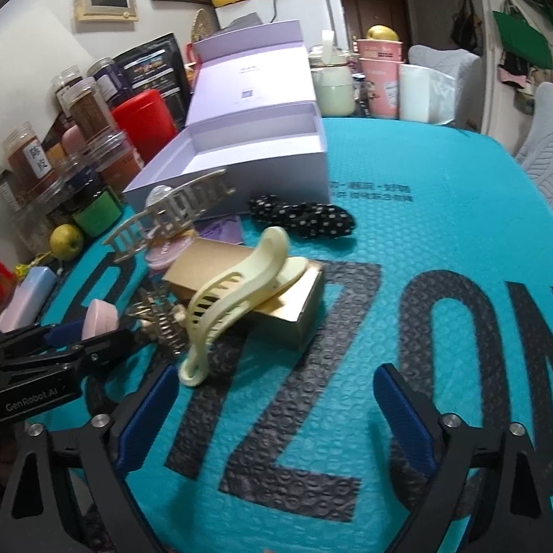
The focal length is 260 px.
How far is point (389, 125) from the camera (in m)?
0.35
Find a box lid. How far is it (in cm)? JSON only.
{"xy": [259, 66], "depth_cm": 35.6}
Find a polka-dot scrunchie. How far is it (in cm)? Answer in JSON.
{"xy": [303, 219], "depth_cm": 20.5}
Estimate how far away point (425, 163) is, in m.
0.27
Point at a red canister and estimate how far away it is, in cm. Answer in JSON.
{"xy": [143, 116], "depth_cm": 31.4}
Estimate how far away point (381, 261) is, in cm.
18.9
